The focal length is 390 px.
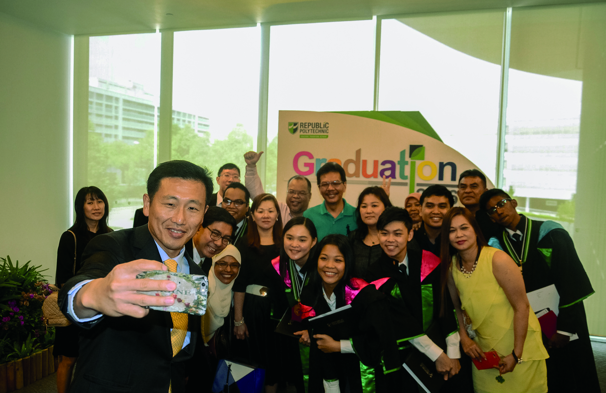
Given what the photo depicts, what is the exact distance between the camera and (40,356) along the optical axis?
345 centimetres

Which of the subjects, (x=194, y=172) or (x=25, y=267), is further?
(x=25, y=267)

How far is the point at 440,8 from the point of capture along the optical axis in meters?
5.13

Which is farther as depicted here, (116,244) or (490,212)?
(490,212)

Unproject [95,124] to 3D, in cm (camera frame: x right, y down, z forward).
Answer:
(-360, -124, 671)

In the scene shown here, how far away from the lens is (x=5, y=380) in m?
3.19

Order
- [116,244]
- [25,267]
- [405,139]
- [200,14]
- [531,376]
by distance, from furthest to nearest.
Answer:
[200,14] > [405,139] > [25,267] > [531,376] > [116,244]

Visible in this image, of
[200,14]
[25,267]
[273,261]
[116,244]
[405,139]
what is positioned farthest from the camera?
[200,14]

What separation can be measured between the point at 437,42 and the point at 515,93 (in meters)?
1.23

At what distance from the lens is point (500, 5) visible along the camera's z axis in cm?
496

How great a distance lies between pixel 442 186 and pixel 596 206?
263 centimetres

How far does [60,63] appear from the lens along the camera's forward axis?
653cm

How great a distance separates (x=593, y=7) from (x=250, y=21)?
4517 mm

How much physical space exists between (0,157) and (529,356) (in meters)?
6.82

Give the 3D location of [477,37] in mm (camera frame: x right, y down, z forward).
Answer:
(2343, -2126, 5188)

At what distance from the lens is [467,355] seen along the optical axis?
249 cm

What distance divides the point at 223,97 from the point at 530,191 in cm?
462

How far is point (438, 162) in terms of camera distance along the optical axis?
179 inches

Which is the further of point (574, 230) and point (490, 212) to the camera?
point (574, 230)

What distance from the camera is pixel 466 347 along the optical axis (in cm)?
239

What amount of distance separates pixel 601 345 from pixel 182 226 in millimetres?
5576

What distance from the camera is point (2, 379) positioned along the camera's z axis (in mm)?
3166

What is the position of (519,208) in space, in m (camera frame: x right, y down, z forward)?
(2.87, 0.16, 5.14)
